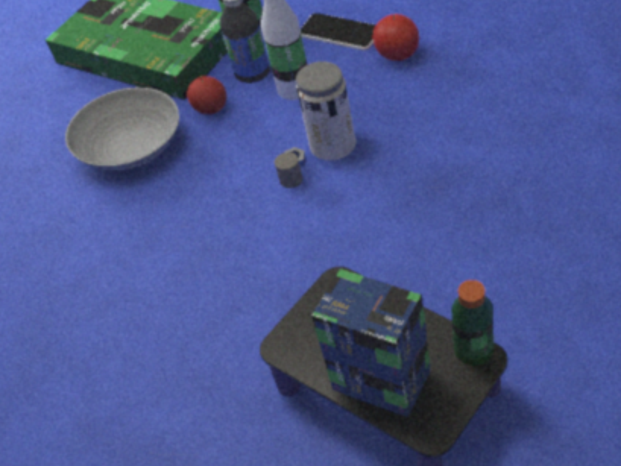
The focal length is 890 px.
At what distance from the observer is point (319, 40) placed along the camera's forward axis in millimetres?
1631

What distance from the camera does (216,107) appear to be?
151.8cm

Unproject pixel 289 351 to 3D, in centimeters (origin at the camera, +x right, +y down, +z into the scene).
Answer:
(-2.5, 14.6, 110.7)

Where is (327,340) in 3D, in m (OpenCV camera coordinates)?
(0.019, 0.117, 0.971)

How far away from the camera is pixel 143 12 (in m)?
1.676

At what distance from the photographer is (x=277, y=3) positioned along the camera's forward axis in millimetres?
1414

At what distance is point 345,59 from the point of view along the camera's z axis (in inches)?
62.61

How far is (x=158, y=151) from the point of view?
1450 millimetres

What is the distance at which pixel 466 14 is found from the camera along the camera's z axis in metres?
1.624

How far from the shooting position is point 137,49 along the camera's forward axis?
1.607 metres

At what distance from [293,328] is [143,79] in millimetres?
664

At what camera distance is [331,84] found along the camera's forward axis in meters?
1.325

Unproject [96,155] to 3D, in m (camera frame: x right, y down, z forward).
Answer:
(-0.345, -0.126, 1.512)
